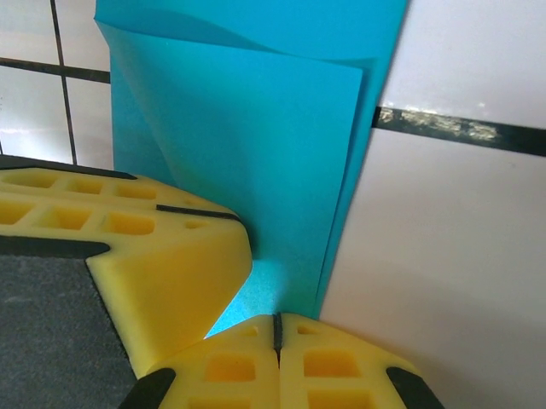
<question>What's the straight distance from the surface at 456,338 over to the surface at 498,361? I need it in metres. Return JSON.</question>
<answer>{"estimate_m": 0.007}</answer>
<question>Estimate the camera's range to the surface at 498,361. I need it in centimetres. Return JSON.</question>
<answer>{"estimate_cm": 6.2}</answer>
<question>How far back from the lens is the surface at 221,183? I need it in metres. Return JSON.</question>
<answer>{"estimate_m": 0.092}</answer>
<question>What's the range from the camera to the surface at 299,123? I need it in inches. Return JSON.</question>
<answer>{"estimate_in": 2.8}</answer>
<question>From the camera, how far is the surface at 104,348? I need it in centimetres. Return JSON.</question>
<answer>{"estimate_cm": 6.3}</answer>
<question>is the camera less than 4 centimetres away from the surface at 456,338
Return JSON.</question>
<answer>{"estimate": false}</answer>
